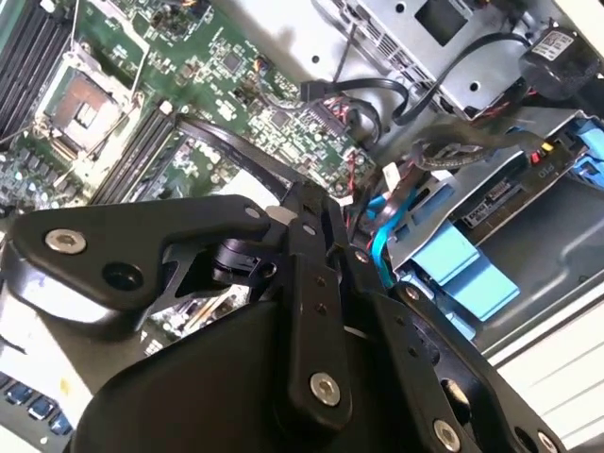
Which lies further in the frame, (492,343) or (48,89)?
(48,89)

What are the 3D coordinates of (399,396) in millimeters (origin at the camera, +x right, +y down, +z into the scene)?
(19, 33, 71)

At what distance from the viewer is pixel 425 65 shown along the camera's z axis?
0.211 metres

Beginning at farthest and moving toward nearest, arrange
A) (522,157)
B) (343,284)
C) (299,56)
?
1. (299,56)
2. (522,157)
3. (343,284)

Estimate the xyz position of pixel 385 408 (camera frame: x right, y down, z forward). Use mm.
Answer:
(17, 36, 73)

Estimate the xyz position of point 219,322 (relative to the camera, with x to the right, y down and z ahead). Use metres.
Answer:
(-0.017, 0.020, 0.077)

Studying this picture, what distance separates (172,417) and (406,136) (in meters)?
0.298

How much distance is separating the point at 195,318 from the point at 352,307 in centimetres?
30.2

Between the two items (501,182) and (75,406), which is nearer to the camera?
(75,406)

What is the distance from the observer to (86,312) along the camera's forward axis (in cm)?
6.3

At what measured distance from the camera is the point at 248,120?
0.312 metres

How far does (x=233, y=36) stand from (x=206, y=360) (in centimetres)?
28.7

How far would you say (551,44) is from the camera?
169 mm

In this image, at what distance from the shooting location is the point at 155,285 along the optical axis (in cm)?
7.0

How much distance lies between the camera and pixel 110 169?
33.3 cm

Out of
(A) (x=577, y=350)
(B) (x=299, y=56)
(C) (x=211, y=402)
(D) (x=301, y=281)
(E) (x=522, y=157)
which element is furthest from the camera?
(A) (x=577, y=350)

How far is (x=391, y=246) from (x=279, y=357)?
161mm

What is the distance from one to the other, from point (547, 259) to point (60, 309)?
0.238 meters

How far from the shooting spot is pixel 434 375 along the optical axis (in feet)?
0.258

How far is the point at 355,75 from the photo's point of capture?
11.71 inches

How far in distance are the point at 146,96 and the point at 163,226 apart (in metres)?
0.272

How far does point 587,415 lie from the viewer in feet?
1.289

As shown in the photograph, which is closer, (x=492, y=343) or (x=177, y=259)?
(x=177, y=259)
